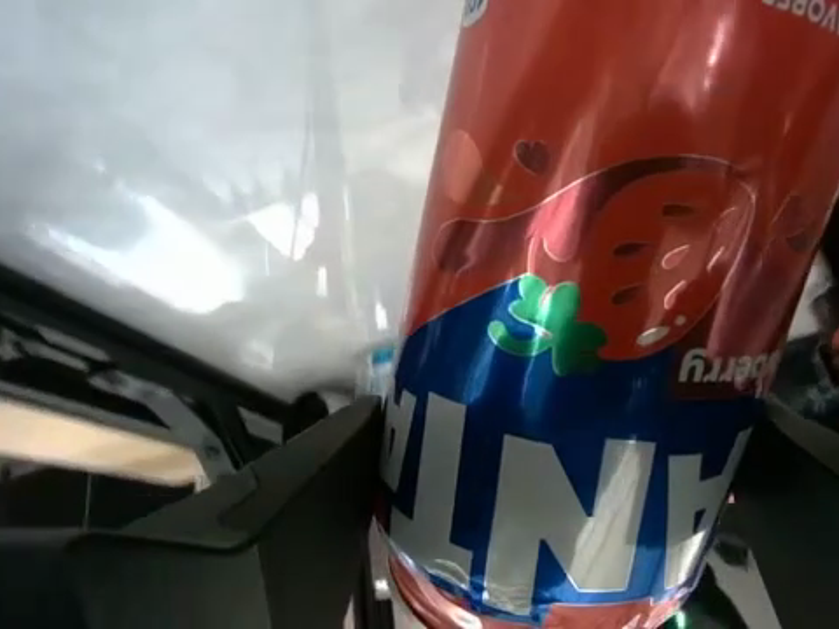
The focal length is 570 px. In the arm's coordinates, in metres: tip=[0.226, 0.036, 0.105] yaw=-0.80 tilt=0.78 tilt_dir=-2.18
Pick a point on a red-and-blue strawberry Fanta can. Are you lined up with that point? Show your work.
Red-and-blue strawberry Fanta can: pixel (603, 332)
Where the gripper would land, going straight down: (448, 26)
Gap right in the picture ≈ 0.004 m
Gap up in the picture ≈ 0.044 m (as if seen from straight overhead; perspective puts the point's pixel below the landing spot)
Picture right, in the arm's axes = (cos(yaw), sin(yaw)) = (cos(-0.80), sin(-0.80)) = (0.697, -0.717)
Picture up, in the arm's axes = (-sin(yaw), cos(yaw)) = (0.717, 0.697)
Move = gap right × picture right + gap up × picture up = 0.004 × (0.697, -0.717) + 0.044 × (0.717, 0.697) = (0.034, 0.028) m
New position = tip + move = (0.226, 0.036) + (0.034, 0.028) = (0.260, 0.064) m
Length of the move = √(0.034² + 0.028²) = 0.044 m
Lined up (within 0.02 m)? 0.044 ≥ 0.02, so no
